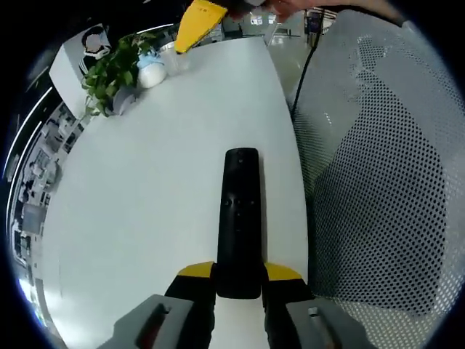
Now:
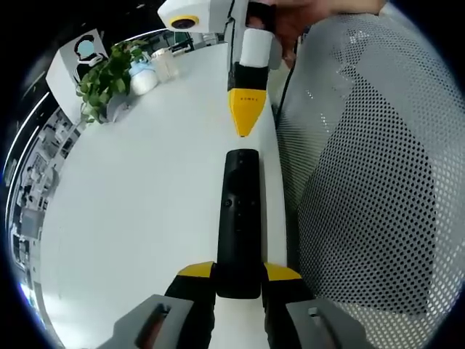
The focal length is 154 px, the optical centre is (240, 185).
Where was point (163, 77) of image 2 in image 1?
[172, 71]
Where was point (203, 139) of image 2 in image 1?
[216, 133]
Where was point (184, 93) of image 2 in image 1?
[194, 87]
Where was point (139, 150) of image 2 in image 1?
[148, 143]
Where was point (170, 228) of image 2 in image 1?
[181, 224]
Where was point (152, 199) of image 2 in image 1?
[162, 193]
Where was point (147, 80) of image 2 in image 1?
[155, 73]
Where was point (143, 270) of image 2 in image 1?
[151, 267]
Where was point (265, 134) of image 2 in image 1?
[280, 131]
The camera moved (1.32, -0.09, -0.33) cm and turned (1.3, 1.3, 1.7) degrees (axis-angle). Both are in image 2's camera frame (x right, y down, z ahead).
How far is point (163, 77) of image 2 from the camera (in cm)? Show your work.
Same point in image 1: (172, 71)
Lens distortion: too large to triangulate
Estimated depth ≈ 41.7 cm
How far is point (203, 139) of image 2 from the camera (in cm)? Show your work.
Same point in image 1: (216, 133)
Lens distortion: small
Without the rotation = (216, 133) rotated by (-1.3, -1.3, -1.7) degrees = (211, 137)
Disparity in x = 211 - 203 = 8 px, too small to triangulate
Estimated depth ≈ 21.9 cm
